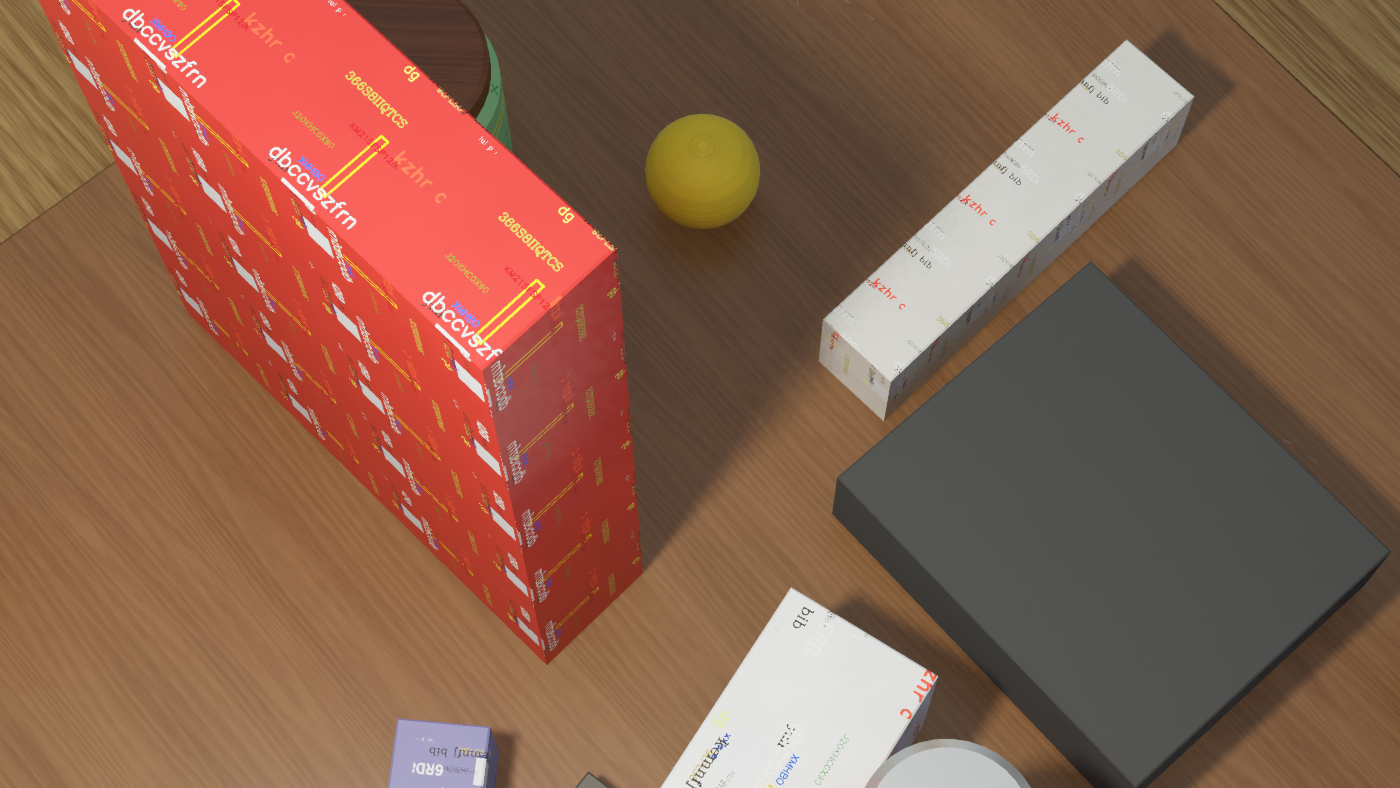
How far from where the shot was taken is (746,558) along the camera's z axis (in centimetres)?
106.0

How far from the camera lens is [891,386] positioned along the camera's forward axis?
104.6 centimetres

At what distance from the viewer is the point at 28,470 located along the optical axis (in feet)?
3.528

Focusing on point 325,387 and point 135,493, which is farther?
point 135,493

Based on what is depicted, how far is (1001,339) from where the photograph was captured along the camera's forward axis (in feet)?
3.428

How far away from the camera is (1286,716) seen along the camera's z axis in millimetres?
1036

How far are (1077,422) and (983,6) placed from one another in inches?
8.73

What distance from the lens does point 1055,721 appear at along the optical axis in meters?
1.006

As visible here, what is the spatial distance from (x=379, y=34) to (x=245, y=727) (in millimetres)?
358

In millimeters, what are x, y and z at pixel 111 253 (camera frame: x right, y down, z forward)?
(-252, -60, 1111)

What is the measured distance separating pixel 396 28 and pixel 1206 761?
0.435 meters

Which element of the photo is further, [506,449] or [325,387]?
[325,387]

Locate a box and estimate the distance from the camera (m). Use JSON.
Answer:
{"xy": [384, 283], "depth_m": 0.763}

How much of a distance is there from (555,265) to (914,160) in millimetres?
397

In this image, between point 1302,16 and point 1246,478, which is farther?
point 1302,16

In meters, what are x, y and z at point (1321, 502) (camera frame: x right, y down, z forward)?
(0.244, 0.043, 1.019)

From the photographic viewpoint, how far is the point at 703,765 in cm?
95.0

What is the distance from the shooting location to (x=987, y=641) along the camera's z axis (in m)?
1.008
